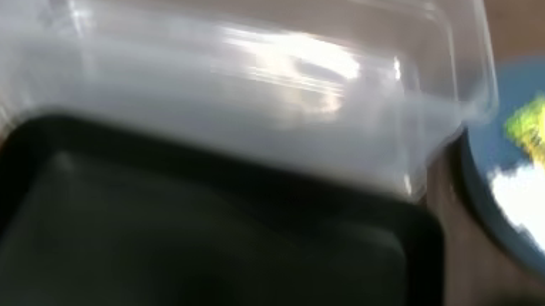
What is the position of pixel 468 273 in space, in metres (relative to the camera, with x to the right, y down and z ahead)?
(0.137, 0.084, 0.309)

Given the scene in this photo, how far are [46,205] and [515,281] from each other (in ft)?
1.047

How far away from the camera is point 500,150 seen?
36.6 centimetres

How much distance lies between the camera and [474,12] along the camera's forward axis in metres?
0.295

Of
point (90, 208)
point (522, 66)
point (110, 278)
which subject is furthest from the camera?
point (522, 66)

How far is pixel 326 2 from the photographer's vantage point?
0.354 meters

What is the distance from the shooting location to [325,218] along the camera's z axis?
316mm

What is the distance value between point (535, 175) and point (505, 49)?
0.176 meters

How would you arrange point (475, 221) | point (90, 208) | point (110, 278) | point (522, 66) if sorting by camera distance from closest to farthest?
point (110, 278)
point (90, 208)
point (475, 221)
point (522, 66)

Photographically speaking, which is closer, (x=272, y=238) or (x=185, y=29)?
(x=272, y=238)

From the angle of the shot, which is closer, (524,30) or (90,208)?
(90,208)

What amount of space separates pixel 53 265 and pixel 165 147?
3.76 inches

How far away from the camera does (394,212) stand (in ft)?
0.980

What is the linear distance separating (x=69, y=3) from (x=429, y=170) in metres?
0.311

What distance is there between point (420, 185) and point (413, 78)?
90 millimetres

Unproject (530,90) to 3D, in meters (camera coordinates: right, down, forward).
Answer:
(0.216, -0.053, 0.374)

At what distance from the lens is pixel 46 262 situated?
27.9cm

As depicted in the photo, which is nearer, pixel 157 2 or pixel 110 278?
pixel 110 278

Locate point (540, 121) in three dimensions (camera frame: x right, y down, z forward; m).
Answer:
(0.222, -0.026, 0.368)

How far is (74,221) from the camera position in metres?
0.295

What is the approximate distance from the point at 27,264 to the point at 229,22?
0.229m

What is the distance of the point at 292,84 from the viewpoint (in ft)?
0.849

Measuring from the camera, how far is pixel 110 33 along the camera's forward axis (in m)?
0.382
